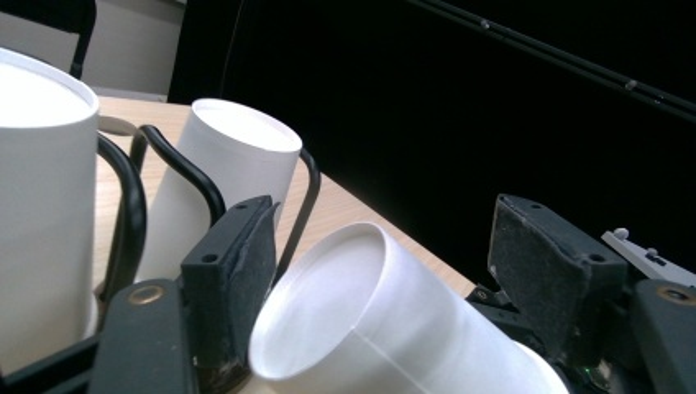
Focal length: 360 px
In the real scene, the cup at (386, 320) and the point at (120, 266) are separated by 87 millimetres, point to point.
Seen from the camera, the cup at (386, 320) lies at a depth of 86 millimetres.
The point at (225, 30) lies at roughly 1369 millimetres from the camera.
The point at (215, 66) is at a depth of 1422 millimetres.
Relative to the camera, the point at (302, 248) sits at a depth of 362 millimetres.
